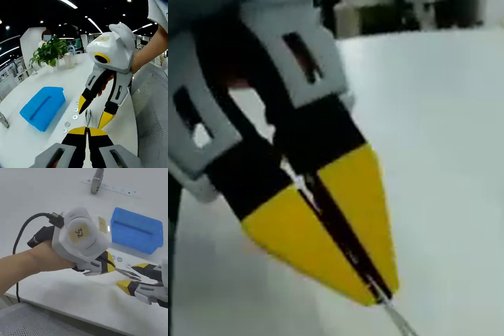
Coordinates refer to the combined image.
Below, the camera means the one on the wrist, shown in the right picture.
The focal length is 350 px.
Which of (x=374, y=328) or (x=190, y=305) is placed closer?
(x=374, y=328)

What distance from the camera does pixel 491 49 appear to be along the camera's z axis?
58.0cm

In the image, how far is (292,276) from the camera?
198mm

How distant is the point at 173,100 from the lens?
4.21 inches

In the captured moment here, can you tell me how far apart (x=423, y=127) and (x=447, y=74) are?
0.178 metres

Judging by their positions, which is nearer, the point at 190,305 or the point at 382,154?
the point at 190,305

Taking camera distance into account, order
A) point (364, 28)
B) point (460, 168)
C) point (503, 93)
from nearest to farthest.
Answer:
point (460, 168)
point (503, 93)
point (364, 28)

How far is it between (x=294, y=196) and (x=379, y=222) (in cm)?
2.8

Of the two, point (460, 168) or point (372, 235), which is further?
point (460, 168)

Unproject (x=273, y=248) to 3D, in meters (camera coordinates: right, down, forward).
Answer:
(-0.020, 0.023, 0.102)

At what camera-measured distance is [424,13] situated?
2.158 metres

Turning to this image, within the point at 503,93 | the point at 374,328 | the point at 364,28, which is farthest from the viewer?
the point at 364,28

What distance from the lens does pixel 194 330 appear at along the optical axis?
0.175m

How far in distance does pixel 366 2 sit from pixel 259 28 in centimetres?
202.7

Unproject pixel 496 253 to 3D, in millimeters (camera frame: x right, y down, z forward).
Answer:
(95, 51, 185)

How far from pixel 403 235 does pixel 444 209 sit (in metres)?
0.037

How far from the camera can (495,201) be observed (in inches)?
8.86

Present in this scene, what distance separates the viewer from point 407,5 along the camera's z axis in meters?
2.063

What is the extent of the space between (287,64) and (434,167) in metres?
0.185

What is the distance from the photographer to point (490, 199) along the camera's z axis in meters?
0.227

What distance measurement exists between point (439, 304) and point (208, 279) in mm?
146

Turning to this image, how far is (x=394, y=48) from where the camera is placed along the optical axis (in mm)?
606

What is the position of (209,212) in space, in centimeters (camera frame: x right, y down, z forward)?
(-10.3, 3.1, 26.4)
